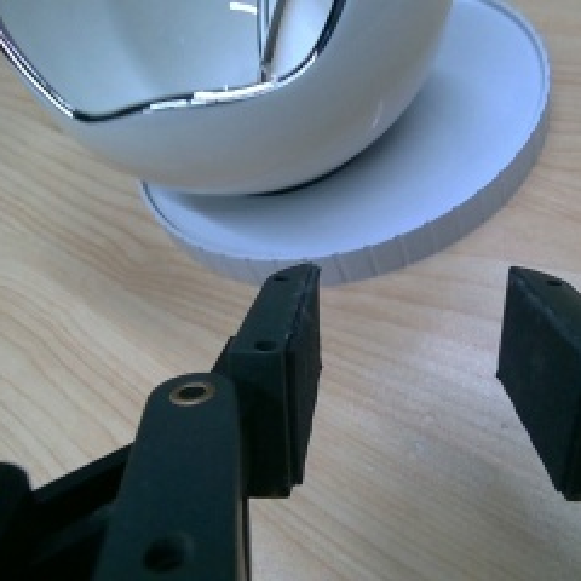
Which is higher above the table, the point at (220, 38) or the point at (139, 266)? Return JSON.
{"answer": "point at (220, 38)"}
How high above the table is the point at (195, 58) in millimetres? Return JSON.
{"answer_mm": 40}
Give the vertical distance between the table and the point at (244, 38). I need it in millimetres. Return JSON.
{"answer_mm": 41}
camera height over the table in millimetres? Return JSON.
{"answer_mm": 140}
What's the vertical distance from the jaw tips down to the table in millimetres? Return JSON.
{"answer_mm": 43}
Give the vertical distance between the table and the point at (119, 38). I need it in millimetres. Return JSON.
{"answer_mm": 55}
